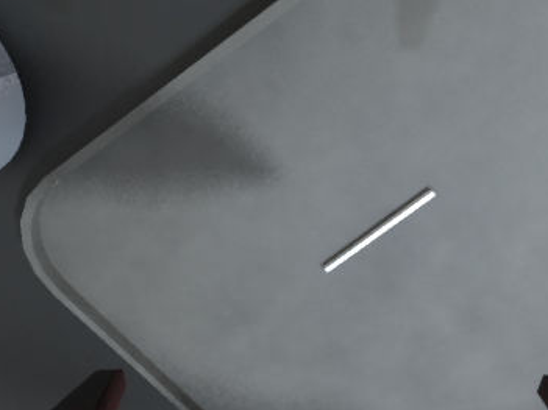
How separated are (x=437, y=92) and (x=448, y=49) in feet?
0.053

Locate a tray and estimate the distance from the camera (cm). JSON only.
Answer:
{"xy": [341, 145], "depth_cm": 18.3}

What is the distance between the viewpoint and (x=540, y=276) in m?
0.203

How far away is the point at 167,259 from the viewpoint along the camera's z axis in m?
0.216

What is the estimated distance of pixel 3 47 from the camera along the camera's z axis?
175 millimetres

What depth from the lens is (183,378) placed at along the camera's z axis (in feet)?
0.829

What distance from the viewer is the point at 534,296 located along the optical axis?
208 millimetres

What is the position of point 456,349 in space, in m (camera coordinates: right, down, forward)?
(0.098, 0.078, 0.227)

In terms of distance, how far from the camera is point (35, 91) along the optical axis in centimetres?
18.7

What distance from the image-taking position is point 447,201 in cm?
19.0

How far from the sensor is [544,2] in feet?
0.505

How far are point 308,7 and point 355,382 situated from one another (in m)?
0.196

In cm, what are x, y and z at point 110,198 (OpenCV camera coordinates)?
(-7.6, -0.3, 20.3)
